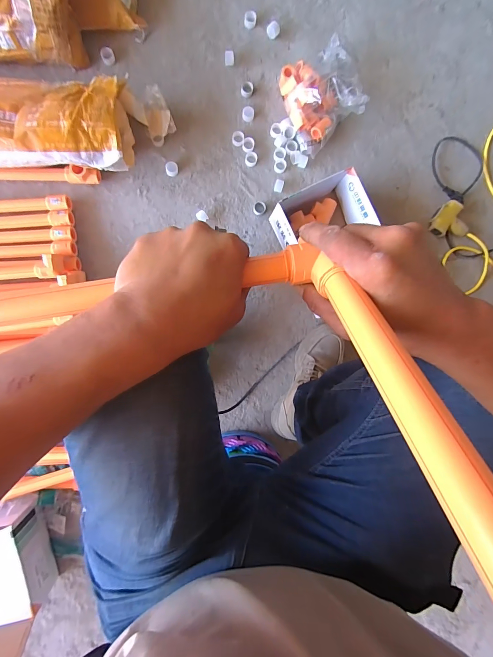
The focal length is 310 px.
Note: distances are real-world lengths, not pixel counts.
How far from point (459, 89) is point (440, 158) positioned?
0.189 m

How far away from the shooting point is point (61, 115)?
58.4 centimetres

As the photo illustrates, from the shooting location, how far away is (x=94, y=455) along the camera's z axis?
0.824 feet

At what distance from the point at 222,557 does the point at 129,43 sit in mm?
1026

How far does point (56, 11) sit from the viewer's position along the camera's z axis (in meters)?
0.611

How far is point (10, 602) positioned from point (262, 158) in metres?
1.088

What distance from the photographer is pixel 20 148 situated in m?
0.591

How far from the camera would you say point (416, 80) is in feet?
2.649

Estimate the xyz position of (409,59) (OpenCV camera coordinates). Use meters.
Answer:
(0.419, -0.689, 0.803)

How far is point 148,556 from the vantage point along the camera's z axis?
295 mm

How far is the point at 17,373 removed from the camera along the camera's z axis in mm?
175

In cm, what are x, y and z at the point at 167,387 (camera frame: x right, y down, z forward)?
(-6.2, 4.6, 24.4)

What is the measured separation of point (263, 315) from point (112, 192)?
453 millimetres

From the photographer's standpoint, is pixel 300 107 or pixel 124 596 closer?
pixel 124 596

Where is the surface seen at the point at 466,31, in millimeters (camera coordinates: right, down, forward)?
(576, -776, 818)

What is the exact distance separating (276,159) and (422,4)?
0.570 m

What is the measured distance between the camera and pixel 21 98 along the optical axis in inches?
24.30

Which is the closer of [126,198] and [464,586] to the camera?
[126,198]

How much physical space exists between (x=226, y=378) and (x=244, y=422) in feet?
0.384

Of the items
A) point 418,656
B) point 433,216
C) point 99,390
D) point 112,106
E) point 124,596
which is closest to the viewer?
point 99,390

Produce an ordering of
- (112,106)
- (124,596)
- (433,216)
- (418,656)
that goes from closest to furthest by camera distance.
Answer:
(418,656) < (124,596) < (112,106) < (433,216)

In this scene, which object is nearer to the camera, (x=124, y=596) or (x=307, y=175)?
(x=124, y=596)

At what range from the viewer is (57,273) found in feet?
2.183
